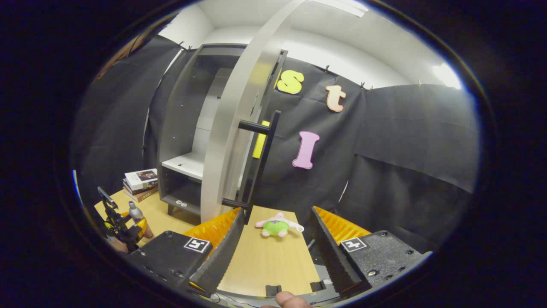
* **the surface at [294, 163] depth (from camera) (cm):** 92.4
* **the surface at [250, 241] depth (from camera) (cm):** 55.2
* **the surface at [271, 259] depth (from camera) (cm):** 45.1
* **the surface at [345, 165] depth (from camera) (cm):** 90.3
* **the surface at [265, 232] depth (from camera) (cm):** 60.3
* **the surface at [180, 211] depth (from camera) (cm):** 57.5
